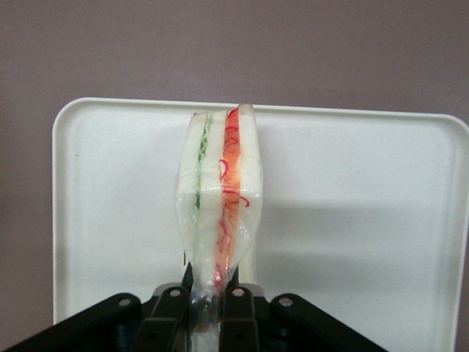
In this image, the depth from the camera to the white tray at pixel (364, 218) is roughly 0.268 m.
